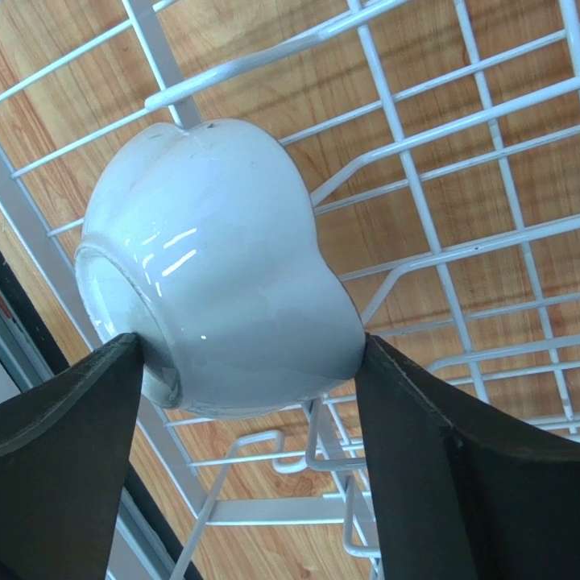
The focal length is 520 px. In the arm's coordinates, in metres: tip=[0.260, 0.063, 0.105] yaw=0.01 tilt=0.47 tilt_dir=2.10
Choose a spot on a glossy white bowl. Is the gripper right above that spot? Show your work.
Glossy white bowl: pixel (220, 273)
Going straight down, the gripper lands at: (243, 347)
Offset right in the picture: about 0.000 m
Offset up in the picture: about 0.033 m
Picture right, in the arm's axes = (cos(yaw), sin(yaw)) = (cos(0.01), sin(0.01)) = (1.000, 0.010)
Picture up, in the arm's axes = (-sin(yaw), cos(yaw)) = (-0.010, 1.000)
Move = offset right * picture right + offset up * picture up = 0.000 * (1.000, 0.010) + 0.033 * (-0.010, 1.000) = (0.000, 0.033) m
New position = tip + move = (0.260, 0.063) + (0.000, 0.033) = (0.260, 0.096) m
Length of the move = sqrt(0.000^2 + 0.033^2) = 0.033 m
Lined up (within 0.02 m)? 0.033 >= 0.02, so no
